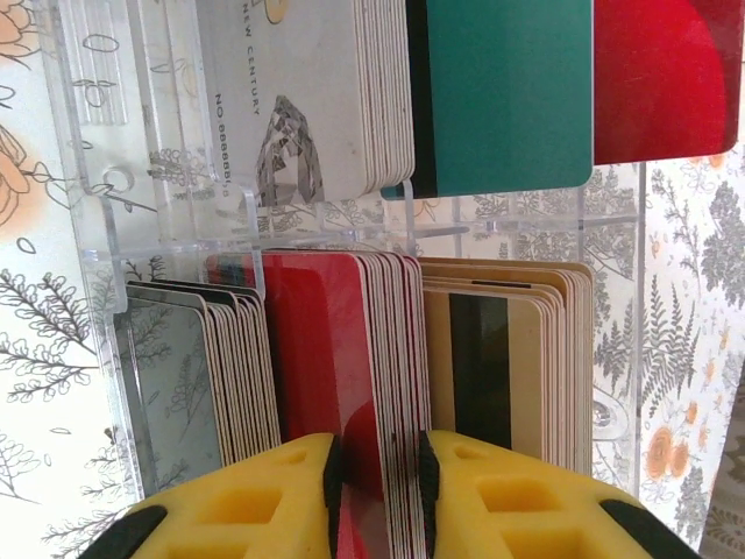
Alignment to the red card near (668, 55), two components please: lateral and vertical.
(1) left by 5cm; down by 7cm
(2) left by 5cm; up by 7cm
(3) right by 5cm; up by 7cm
(4) right by 5cm; down by 7cm

(3)

With 1.1cm more along my pointing direction, would I still be short of the red card near (668, 55)?
(1) Yes
(2) No

(1)

